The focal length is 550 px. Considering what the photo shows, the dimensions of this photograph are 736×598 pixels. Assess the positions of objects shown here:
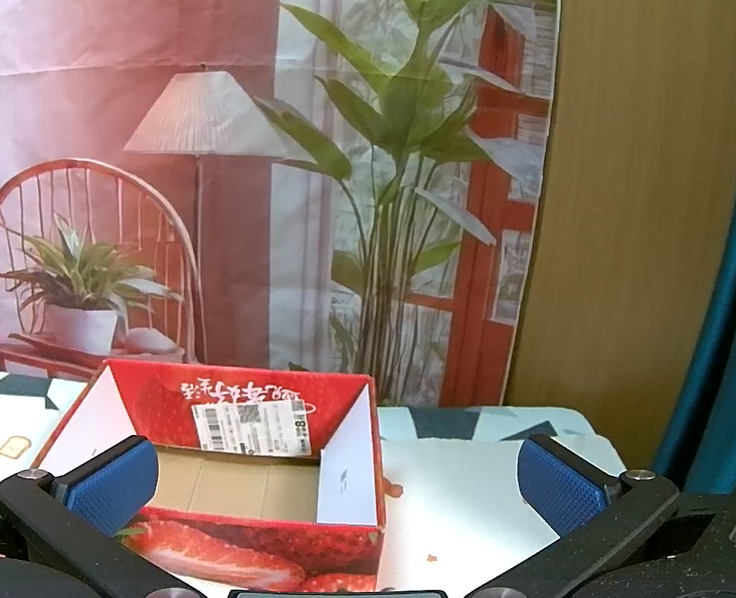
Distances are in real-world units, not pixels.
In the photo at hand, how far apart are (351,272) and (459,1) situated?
43.8 centimetres

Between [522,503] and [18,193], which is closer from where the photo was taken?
[522,503]

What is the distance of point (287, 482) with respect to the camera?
621mm

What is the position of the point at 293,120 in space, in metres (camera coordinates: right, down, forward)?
(-0.105, -0.256, 0.763)

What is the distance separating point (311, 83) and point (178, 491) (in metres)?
0.565

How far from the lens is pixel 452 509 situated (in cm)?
60.3

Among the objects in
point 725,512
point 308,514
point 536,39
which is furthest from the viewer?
point 536,39

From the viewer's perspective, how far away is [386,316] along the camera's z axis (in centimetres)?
87.9

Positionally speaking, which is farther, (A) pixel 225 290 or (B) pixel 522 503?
(A) pixel 225 290

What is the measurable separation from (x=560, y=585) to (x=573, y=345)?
87.3cm

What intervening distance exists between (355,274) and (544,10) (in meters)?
0.494

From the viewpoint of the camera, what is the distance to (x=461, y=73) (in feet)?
2.424

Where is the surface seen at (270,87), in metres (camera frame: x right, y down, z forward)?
(-0.137, -0.301, 0.744)

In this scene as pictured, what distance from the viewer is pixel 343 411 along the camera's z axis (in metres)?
0.625

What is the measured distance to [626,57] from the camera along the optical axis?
69.8cm

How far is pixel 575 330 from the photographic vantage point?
862 millimetres

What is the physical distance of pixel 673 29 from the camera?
2.221 feet

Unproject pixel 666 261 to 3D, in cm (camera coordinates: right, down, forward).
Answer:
(48.9, -6.2, 81.8)

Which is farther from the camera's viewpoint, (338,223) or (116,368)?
(338,223)

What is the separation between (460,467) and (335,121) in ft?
1.645

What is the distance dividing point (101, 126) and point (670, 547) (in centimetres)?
87.2

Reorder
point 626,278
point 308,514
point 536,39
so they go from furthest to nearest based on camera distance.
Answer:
1. point 626,278
2. point 536,39
3. point 308,514

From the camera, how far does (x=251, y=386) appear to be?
0.611 metres
